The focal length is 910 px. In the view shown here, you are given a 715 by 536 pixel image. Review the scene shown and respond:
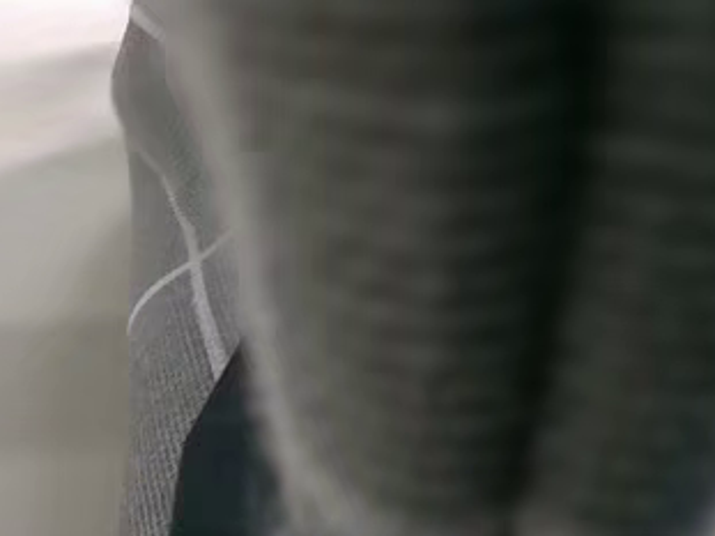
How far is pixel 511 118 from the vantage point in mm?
46

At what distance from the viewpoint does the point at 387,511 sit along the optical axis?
58 mm

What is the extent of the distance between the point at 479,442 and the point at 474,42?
2.4 cm

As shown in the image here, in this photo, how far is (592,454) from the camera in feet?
0.184

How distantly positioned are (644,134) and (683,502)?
25 millimetres

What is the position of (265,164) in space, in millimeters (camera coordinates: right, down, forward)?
(-6, -6, 54)

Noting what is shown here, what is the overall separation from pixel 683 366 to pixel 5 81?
0.652 ft

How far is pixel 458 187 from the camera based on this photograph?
0.048 meters

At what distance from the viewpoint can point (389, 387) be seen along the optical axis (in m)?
0.055

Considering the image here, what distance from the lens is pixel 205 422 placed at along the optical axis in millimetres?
74

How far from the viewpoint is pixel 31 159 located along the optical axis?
0.646 ft

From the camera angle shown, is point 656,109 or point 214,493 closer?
point 656,109

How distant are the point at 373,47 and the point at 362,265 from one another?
0.043 ft

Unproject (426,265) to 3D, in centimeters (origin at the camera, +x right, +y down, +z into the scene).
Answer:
(0.4, 0.0, 5.1)

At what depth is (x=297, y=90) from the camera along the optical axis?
0.049m

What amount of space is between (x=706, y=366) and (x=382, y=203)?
20 millimetres

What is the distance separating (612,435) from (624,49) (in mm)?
23

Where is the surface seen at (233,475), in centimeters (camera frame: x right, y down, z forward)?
(-0.9, 1.5, 6.7)

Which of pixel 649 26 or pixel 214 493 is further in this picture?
pixel 214 493

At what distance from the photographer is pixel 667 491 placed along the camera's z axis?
0.188 feet
